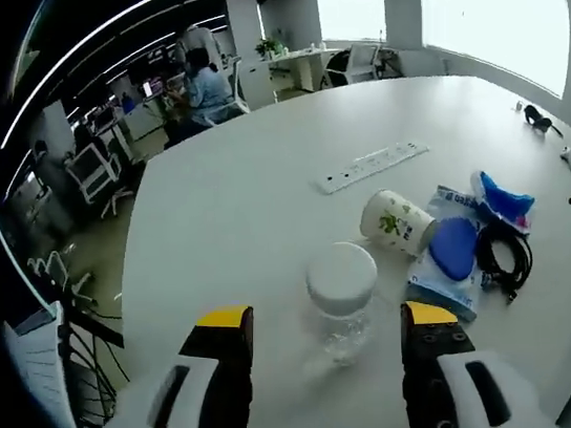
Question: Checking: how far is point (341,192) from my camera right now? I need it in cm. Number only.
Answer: 38.0

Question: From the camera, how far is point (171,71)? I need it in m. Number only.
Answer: 2.222

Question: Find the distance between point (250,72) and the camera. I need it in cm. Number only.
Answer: 246.2

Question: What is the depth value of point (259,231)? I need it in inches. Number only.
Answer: 14.2

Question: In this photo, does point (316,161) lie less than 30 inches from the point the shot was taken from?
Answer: Yes

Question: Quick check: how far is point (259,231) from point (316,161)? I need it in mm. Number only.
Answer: 208

